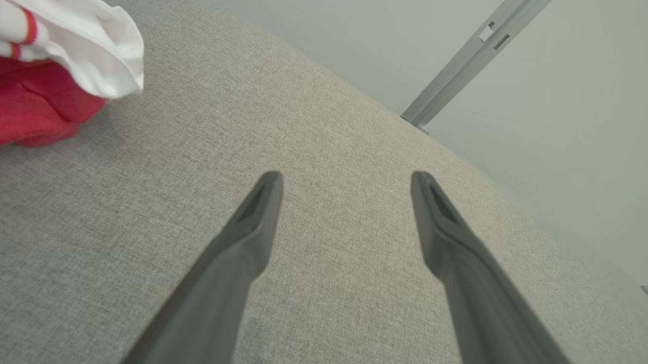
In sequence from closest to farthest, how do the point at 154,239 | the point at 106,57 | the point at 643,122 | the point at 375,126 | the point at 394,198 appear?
the point at 106,57, the point at 154,239, the point at 394,198, the point at 375,126, the point at 643,122

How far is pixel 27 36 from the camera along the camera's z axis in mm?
116

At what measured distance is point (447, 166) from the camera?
0.376 meters

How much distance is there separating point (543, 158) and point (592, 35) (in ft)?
0.952

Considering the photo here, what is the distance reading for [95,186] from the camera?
0.541ft

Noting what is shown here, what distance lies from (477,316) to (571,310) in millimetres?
363

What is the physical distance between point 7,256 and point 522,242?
42.6cm

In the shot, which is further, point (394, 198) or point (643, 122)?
point (643, 122)

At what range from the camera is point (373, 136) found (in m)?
0.331

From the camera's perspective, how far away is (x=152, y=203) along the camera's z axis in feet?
0.572

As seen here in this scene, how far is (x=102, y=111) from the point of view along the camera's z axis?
0.190m

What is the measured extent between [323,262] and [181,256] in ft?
0.274

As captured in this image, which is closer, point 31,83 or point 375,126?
point 31,83

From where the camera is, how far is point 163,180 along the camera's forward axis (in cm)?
18.5

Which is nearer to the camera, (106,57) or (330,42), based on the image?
(106,57)

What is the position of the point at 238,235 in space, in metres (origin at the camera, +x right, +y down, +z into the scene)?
(-0.022, 0.014, 0.083)

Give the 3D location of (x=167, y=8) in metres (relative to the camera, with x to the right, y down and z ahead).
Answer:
(-0.142, -0.158, 0.285)

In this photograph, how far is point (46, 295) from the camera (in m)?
0.133

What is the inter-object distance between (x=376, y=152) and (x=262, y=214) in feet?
0.769

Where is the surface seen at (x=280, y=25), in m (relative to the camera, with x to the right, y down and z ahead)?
(-0.090, -0.324, 0.649)

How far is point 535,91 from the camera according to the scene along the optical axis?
0.645 meters

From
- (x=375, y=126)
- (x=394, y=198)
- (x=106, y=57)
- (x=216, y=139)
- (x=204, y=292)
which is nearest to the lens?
(x=204, y=292)

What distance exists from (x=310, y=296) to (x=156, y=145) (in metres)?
0.129
